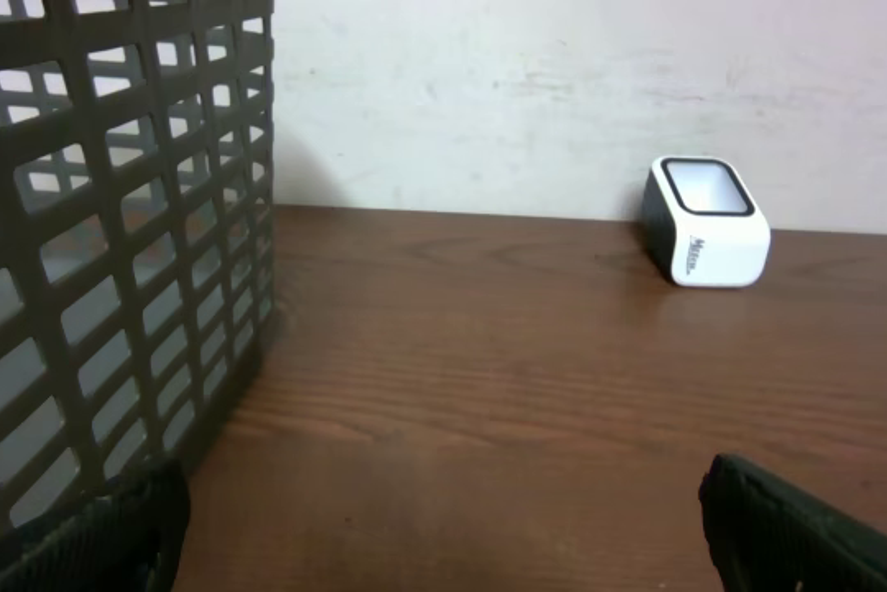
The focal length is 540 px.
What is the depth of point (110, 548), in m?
0.08
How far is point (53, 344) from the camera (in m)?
0.16
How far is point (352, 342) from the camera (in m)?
0.41
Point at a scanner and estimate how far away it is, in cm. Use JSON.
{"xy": [705, 221], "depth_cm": 46.7}
